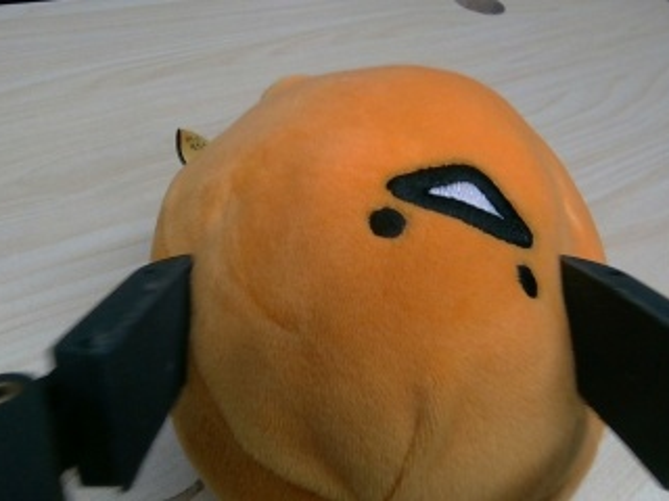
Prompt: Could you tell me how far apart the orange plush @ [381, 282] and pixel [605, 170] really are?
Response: roughly 26.2 centimeters

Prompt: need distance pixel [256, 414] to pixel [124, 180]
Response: roughly 17.8 centimeters

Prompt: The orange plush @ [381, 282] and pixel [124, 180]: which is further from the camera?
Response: pixel [124, 180]

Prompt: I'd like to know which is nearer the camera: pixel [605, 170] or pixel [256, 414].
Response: pixel [256, 414]

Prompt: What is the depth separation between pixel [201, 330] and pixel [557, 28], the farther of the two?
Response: roughly 32.5 centimeters

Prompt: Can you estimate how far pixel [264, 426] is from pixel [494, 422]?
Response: roughly 3.7 centimeters

